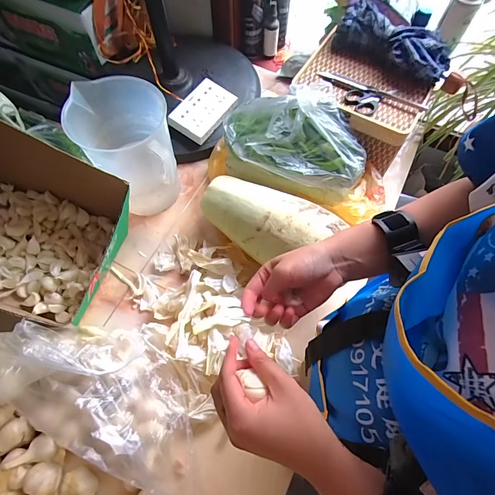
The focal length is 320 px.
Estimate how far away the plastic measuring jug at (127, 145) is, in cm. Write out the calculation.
Edges: (132, 76), (132, 213)
True size ≈ 25.5 cm
Apparent size = 213 - 76 = 137 px
Distance = focal length × true size / apparent size = 320 × 25.5 / 137 = 59.6 cm
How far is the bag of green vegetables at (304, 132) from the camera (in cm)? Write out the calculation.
Edges: (228, 147), (364, 148)
True size ≈ 24.3 cm
Apparent size = √((364 - 228)² + (148 - 147)²) = 136 px
Distance = focal length × true size / apparent size = 320 × 24.3 / 136 = 57.2 cm
